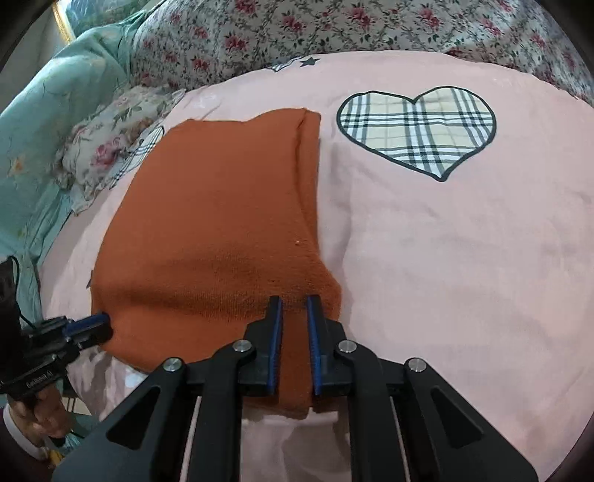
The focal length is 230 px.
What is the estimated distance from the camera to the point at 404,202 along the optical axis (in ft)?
0.493

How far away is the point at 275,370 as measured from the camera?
68mm

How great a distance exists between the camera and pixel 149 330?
0.128 m

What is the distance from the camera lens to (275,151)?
0.571ft

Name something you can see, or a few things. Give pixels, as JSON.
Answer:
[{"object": "teal quilt", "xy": [56, 111]}]

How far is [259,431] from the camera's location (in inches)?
3.57

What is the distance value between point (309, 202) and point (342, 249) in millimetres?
39

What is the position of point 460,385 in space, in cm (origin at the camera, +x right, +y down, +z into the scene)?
(7.9, 6.7, 6.9)

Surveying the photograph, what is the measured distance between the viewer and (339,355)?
7.1cm

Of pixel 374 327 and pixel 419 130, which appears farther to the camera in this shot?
pixel 419 130

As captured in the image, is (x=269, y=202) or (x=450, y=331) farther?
(x=269, y=202)

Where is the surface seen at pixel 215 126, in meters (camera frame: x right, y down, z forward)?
(-0.100, -0.150, 0.254)

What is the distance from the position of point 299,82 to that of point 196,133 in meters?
0.200

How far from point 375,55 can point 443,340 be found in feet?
1.501

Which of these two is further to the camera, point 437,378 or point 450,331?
point 450,331

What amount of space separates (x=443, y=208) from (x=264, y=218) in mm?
122

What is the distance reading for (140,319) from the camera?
0.133 meters

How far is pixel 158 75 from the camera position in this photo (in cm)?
46.8
